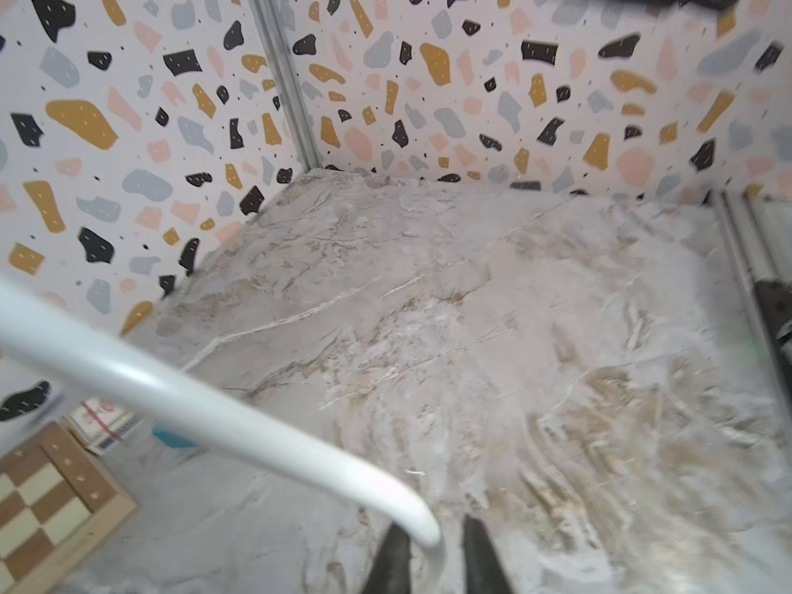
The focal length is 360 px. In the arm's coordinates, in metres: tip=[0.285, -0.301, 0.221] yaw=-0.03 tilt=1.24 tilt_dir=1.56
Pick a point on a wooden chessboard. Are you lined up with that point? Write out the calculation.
Wooden chessboard: at (22, 523)
Spot straight below the gripper: (439, 538)
Error right in the image ≈ -0.336 m
Error up in the image ≈ 0.067 m
Image right, in the arm's axes = (cos(yaw), sin(yaw)) = (cos(-0.03), sin(-0.03)) = (1.000, -0.030)
Image up, in the arm's axes = (-sin(yaw), cos(yaw)) = (0.030, 1.000)
Move = error right × image right + error up × image up = -0.336 × (1.000, -0.030) + 0.067 × (0.030, 1.000) = (-0.334, 0.077) m
New position = tip + move = (0.285, -0.301) + (-0.334, 0.077) = (-0.049, -0.224) m
Length of the move = √((-0.334)² + 0.077²) = 0.343 m
Lined up (within 0.02 m)? 0.343 ≥ 0.02, so no
